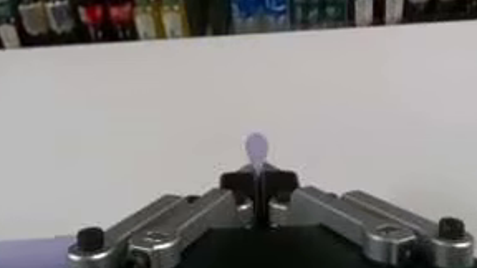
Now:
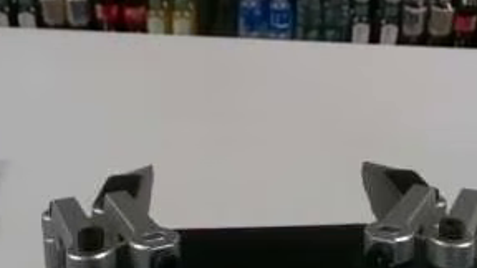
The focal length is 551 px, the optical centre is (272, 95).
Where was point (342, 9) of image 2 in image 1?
out of view
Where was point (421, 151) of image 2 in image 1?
[461, 160]
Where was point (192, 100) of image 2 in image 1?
[174, 121]
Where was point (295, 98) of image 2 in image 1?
[298, 105]
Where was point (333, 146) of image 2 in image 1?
[351, 165]
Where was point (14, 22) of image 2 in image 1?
out of view
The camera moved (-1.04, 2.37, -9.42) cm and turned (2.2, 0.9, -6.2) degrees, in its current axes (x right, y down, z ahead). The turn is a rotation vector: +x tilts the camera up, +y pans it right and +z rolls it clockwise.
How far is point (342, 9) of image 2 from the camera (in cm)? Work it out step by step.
Same point in image 1: out of view, so can't triangulate
Depth by eye ≈ 143.9 cm
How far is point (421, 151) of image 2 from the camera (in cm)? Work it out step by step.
Same point in image 1: (461, 160)
Lens distortion: small
Corrected for the turn = (461, 160) rotated by (-2.2, -0.9, 6.2) degrees = (443, 201)
Shift in y = 201 - 151 = 50 px
Pixels from centre = 201 - 95 = 106 px
Depth = (focal length · move down - pixels from centre · move ahead) / shift = (551 · 2.37 - 106 · (-9.42)) / 50 = (1305.87 - (-998.52)) / 50 = 2304.39 / 50 = 46.1 cm
